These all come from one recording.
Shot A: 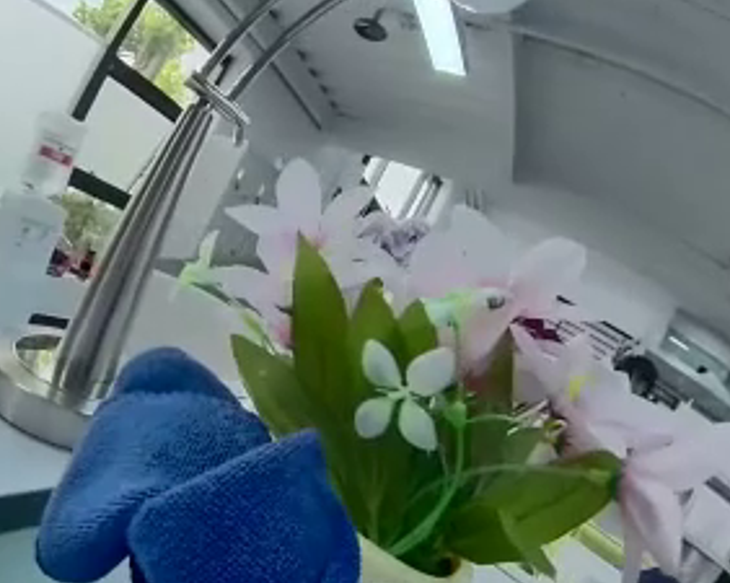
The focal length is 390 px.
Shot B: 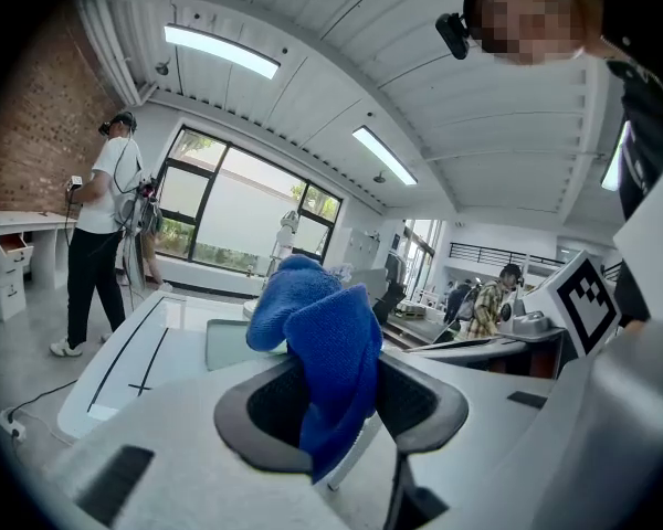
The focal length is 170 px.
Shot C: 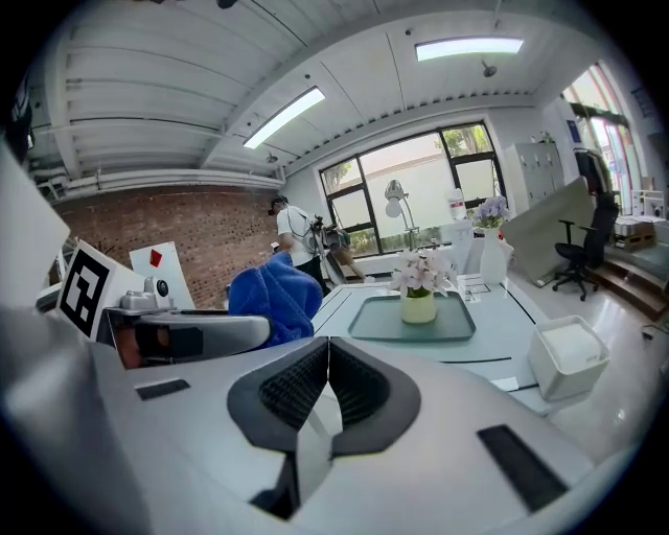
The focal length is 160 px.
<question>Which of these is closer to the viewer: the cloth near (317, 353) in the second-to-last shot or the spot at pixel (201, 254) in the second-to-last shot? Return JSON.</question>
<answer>{"result": "cloth near (317, 353) in the second-to-last shot"}</answer>
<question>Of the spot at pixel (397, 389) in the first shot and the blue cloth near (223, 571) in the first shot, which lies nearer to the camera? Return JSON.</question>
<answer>{"result": "blue cloth near (223, 571) in the first shot"}</answer>
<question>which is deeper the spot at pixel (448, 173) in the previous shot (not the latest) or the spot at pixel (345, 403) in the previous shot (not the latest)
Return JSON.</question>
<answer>{"result": "spot at pixel (448, 173) in the previous shot (not the latest)"}</answer>
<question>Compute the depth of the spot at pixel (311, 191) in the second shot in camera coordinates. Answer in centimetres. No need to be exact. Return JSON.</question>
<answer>{"result_cm": 344}</answer>
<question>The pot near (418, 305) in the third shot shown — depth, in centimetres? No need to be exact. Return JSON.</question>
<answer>{"result_cm": 39}</answer>
